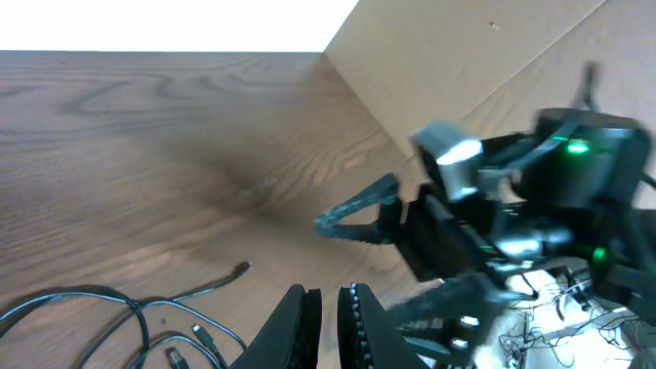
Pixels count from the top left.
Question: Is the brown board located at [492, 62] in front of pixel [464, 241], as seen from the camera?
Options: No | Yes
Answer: No

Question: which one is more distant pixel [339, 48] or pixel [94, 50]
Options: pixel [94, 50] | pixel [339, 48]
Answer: pixel [339, 48]

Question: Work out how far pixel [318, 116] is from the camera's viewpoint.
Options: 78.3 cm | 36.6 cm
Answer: 78.3 cm

